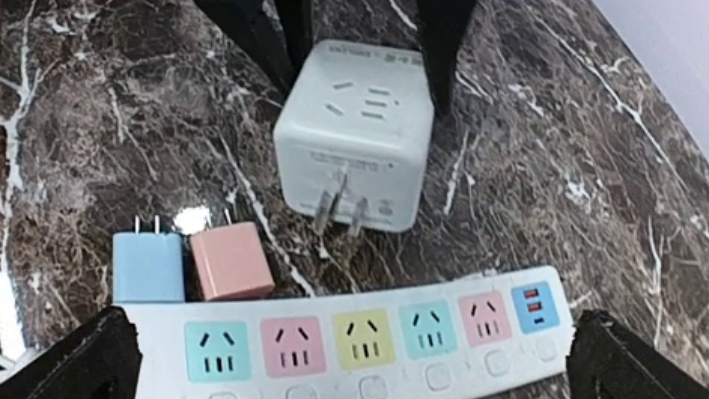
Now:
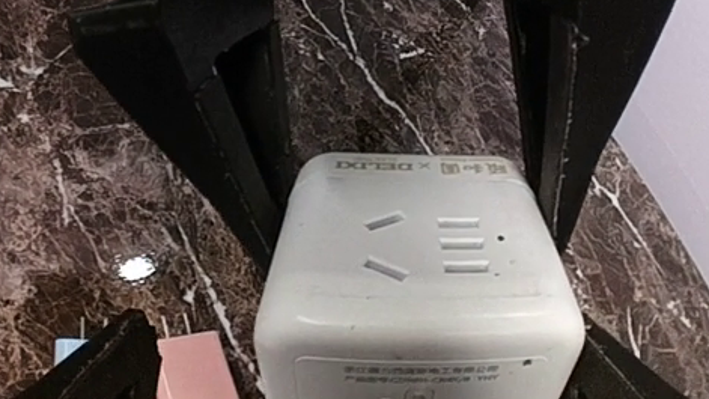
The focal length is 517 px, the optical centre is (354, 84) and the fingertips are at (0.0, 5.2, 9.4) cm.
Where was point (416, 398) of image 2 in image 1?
[342, 174]
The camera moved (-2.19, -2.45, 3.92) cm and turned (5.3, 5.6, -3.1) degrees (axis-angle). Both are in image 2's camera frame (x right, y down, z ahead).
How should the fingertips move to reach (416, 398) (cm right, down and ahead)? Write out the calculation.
In image 1: (342, 174)
Lens distortion: too large to triangulate
Depth by eye ≈ 7.8 cm
Right of the camera ≈ 1.1 cm
Down from the camera ≈ 5.4 cm
Offset = (right, down, depth) - fingertips = (1.1, 5.4, 7.8) - (0.0, 5.2, 9.4) = (1.1, 0.2, -1.6) cm
Between the fingers? yes
